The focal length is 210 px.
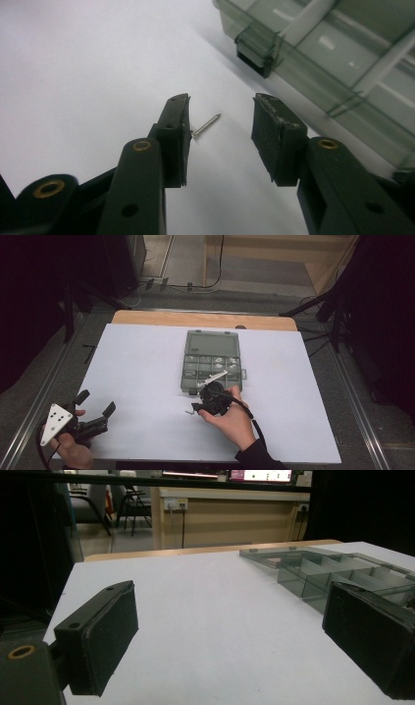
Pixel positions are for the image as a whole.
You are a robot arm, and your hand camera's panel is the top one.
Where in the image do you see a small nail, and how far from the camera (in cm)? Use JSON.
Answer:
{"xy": [206, 126], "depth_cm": 14.9}

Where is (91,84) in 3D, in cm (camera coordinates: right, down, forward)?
(-9.4, -2.7, 17.2)

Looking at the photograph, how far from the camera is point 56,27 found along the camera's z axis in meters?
0.191

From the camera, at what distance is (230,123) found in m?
0.147

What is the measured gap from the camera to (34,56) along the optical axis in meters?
0.188

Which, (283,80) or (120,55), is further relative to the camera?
(120,55)

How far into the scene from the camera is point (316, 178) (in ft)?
0.209

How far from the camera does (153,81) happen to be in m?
0.163

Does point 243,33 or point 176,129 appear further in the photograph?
point 243,33

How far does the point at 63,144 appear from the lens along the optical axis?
0.545 ft

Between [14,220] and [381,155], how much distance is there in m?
0.166

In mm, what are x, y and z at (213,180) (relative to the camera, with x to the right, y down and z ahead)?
(4, 42, 141)

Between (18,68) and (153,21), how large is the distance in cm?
12.9

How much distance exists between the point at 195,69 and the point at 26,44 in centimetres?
16.3

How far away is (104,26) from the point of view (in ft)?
0.597

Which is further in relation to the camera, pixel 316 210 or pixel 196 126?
pixel 196 126

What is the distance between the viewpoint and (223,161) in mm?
143

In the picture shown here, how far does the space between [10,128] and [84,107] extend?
0.070m
